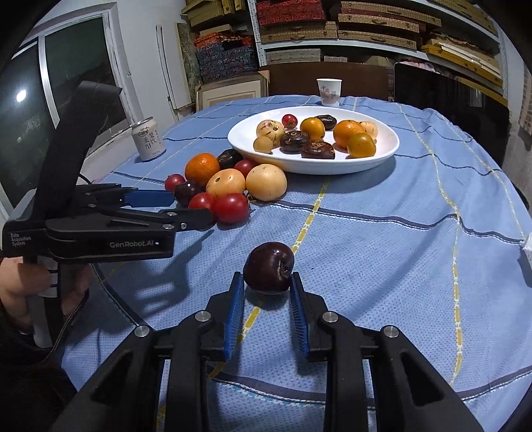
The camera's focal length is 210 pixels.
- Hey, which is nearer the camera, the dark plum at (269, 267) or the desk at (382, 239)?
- The dark plum.
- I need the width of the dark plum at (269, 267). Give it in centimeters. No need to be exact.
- About 3 cm.
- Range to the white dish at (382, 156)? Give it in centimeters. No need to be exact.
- About 19 cm.
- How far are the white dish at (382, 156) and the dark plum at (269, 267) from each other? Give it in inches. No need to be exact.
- About 7 in.
